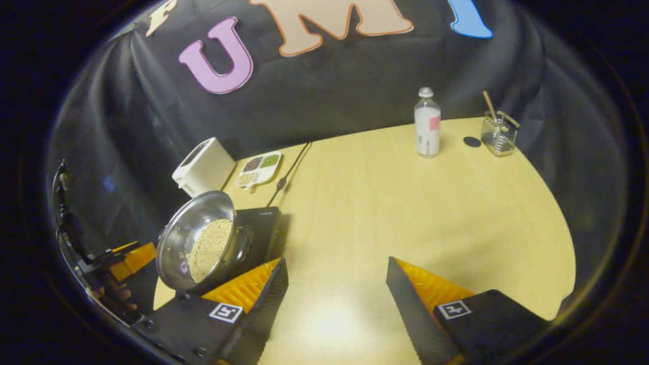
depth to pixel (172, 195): 643 mm
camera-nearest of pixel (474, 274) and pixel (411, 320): pixel (411, 320)
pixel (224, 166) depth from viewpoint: 656 mm
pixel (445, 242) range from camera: 289 mm
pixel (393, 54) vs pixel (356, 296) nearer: pixel (356, 296)
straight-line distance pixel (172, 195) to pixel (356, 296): 815 mm
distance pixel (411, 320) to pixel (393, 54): 607 mm
